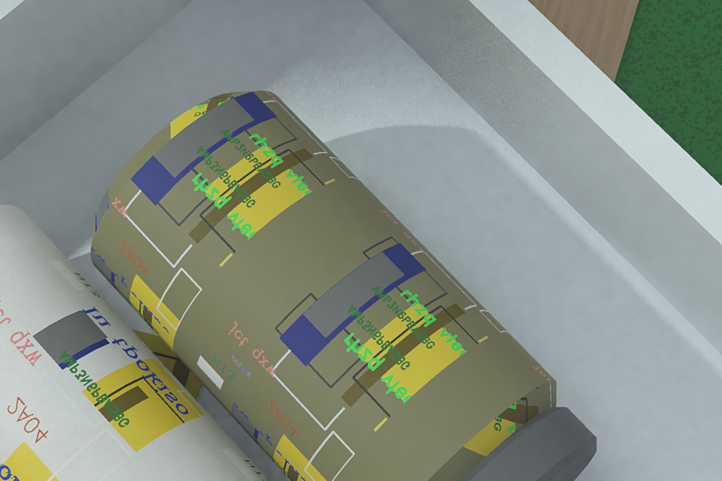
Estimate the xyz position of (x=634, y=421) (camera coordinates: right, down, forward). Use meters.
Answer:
(0.077, 0.051, 0.548)

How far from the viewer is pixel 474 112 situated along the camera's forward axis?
0.578 meters

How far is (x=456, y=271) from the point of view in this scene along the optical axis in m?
0.563

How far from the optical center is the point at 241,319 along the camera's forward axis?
495 mm

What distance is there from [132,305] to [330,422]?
0.072 m

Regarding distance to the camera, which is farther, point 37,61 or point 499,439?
point 37,61

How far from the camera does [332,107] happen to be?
580 mm

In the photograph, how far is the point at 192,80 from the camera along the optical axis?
0.585 m

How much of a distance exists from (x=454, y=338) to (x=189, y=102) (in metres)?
0.136

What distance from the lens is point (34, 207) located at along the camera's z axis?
575 millimetres

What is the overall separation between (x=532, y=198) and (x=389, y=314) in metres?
0.096

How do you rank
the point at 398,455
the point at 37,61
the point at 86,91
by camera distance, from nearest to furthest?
1. the point at 398,455
2. the point at 37,61
3. the point at 86,91

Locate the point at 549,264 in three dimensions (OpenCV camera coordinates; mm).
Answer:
(55, 7, 563)

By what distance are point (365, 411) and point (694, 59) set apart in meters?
0.173

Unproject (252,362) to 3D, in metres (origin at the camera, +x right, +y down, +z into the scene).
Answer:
(-0.028, 0.031, 0.495)

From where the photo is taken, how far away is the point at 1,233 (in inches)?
20.21

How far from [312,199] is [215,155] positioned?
28 millimetres

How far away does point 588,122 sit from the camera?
1.652 ft

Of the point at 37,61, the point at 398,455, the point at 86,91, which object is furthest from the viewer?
the point at 86,91

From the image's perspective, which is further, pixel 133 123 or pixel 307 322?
pixel 133 123

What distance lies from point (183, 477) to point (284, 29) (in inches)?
6.40

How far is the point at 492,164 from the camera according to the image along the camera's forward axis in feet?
1.880
